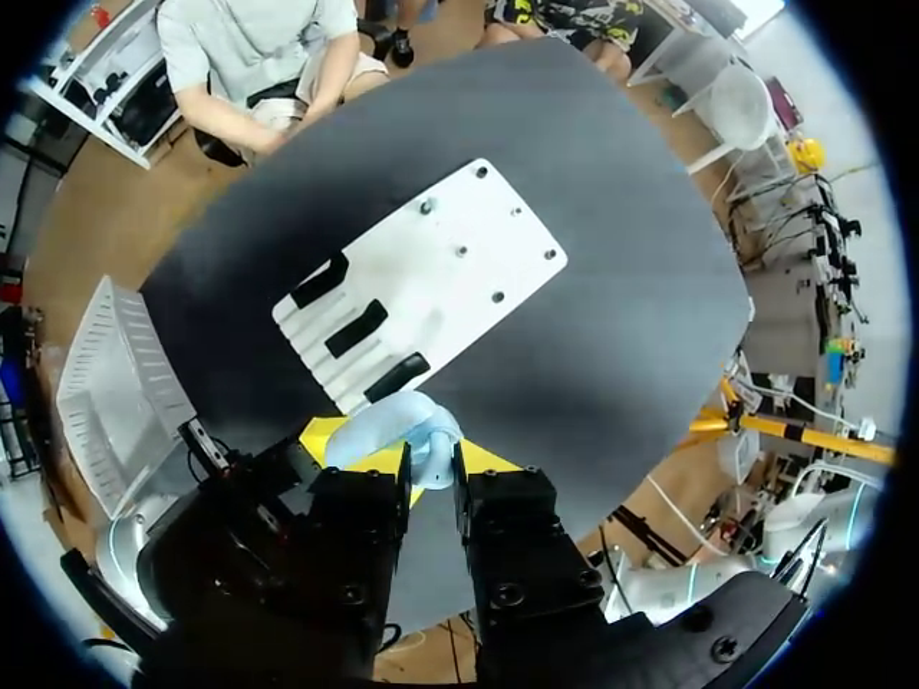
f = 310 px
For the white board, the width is 0.160 m.
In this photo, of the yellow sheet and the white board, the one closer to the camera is the yellow sheet.
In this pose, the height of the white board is 0.034 m.
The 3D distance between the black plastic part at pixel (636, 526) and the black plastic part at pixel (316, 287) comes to 1.046 m.
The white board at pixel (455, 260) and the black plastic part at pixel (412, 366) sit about 0.119 m from each other.
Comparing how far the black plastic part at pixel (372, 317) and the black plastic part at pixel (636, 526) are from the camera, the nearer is the black plastic part at pixel (372, 317).
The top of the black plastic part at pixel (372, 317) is 0.042 m above the table.
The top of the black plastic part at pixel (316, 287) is 0.038 m above the table.
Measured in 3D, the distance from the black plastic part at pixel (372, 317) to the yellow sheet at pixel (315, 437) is 0.171 m.
